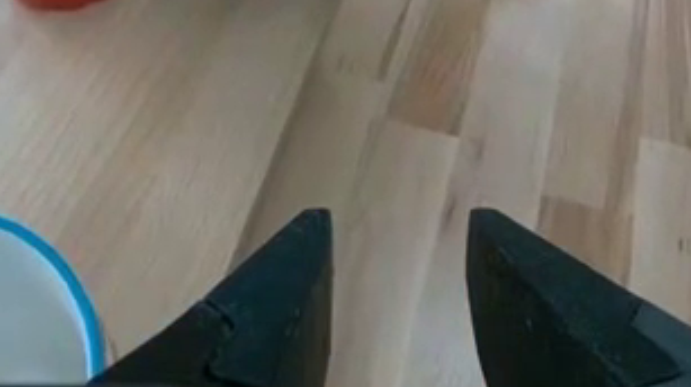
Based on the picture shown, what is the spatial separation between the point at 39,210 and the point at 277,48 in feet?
0.398

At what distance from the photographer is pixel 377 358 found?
0.308m

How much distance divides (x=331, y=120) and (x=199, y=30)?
7.9 cm

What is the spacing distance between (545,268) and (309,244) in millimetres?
29

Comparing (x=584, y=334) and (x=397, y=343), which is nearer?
(x=584, y=334)

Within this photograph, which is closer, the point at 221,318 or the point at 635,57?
the point at 221,318

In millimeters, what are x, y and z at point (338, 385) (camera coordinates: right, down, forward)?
(-3, 76, 301)

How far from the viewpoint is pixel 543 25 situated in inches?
15.74

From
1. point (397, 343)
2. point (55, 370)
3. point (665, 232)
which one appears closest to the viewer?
point (55, 370)

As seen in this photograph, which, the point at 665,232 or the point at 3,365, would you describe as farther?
the point at 665,232

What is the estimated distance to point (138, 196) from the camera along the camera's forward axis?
286 millimetres

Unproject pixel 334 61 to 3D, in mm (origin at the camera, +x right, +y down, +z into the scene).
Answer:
(-6, -70, 380)

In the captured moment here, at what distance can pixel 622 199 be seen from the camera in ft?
1.148

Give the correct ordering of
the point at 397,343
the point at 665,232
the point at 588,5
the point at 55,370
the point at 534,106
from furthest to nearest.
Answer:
the point at 588,5, the point at 534,106, the point at 665,232, the point at 397,343, the point at 55,370

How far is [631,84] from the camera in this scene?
1.258 ft

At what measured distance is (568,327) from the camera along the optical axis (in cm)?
7.2

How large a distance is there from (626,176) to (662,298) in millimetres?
61

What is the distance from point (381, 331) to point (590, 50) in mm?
198

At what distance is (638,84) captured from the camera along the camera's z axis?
0.384m

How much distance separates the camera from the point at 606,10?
0.408m

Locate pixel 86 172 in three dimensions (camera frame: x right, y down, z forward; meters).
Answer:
(-0.103, -0.009, 0.290)

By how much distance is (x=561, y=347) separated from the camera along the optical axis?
0.074m

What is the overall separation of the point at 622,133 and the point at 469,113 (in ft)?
0.256
